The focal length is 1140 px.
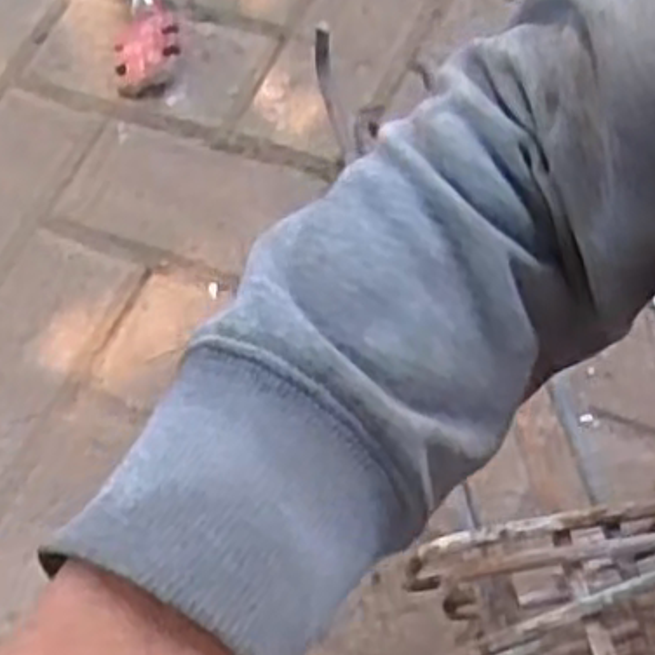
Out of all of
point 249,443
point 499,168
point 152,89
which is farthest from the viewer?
point 152,89

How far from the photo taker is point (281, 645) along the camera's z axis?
0.909ft

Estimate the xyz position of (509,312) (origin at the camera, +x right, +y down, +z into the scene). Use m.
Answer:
(0.052, -0.005, 0.323)

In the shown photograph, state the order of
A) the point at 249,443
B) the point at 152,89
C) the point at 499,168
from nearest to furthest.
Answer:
the point at 249,443
the point at 499,168
the point at 152,89

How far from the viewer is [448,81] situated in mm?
341

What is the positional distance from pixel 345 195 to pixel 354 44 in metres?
0.52

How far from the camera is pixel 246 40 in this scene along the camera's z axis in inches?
33.56

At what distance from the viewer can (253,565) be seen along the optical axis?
0.916ft

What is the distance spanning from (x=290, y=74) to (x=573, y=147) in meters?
0.55

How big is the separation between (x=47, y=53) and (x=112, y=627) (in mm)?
718

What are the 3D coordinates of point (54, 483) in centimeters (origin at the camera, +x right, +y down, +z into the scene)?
(-17.1, 9.6, 73.5)

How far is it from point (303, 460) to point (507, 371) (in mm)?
68

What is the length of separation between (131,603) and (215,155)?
57.0 centimetres

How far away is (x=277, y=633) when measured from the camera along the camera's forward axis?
277mm

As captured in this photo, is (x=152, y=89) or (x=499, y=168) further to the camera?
(x=152, y=89)

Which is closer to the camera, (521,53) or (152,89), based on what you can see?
(521,53)

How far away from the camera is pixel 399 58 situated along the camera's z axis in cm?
82.1

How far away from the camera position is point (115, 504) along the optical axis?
28.9 cm

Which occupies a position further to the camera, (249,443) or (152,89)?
(152,89)

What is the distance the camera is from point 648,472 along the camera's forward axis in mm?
655

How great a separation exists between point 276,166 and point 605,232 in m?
0.52

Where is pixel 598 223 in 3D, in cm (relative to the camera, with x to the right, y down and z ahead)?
(7.3, -2.8, 30.5)

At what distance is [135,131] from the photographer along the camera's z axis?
83.4 cm
